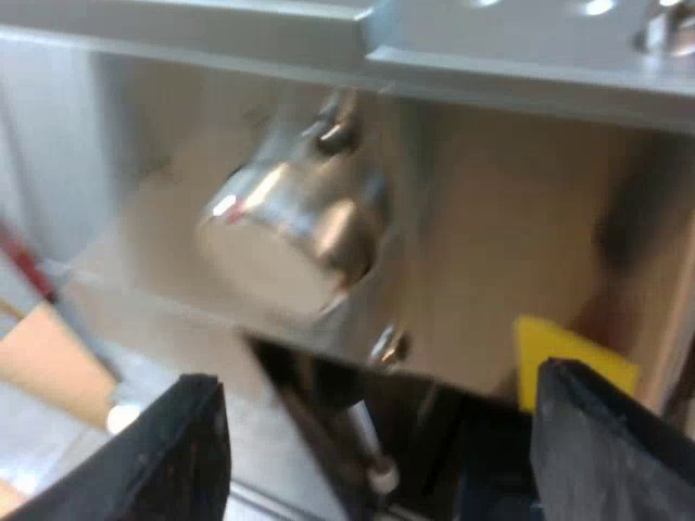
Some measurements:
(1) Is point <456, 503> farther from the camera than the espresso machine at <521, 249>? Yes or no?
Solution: yes
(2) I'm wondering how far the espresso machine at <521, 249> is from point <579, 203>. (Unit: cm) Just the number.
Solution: 1.7
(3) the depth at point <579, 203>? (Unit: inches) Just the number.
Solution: 4.6
